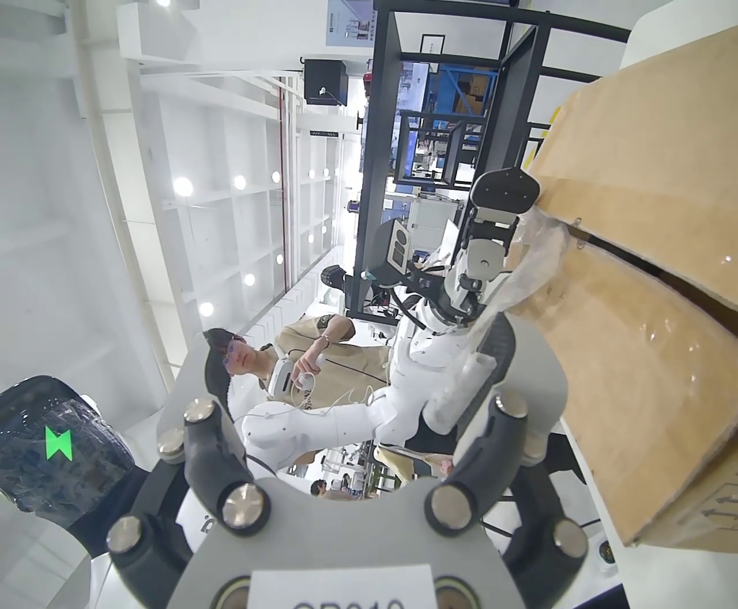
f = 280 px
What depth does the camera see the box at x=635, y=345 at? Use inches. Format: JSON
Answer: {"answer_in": 5.5}
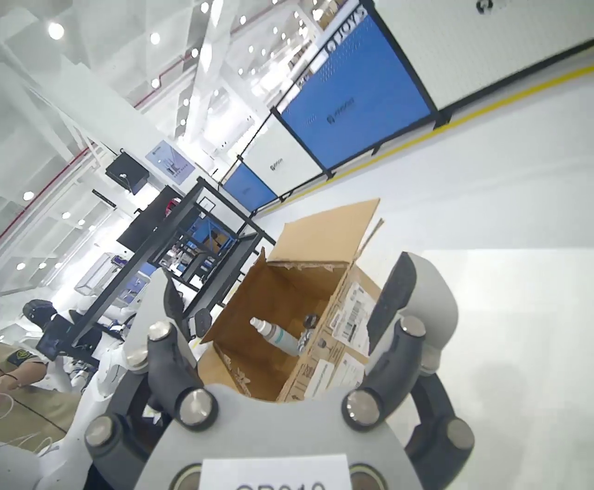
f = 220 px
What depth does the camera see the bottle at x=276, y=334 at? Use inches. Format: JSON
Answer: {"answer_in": 15.9}
